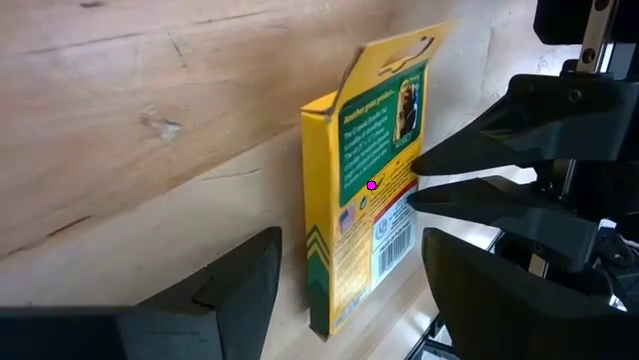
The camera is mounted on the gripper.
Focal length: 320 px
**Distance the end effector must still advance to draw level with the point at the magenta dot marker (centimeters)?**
1.4

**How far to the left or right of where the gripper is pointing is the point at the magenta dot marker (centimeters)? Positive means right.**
0.8

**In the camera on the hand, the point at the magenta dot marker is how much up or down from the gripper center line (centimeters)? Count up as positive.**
1.4

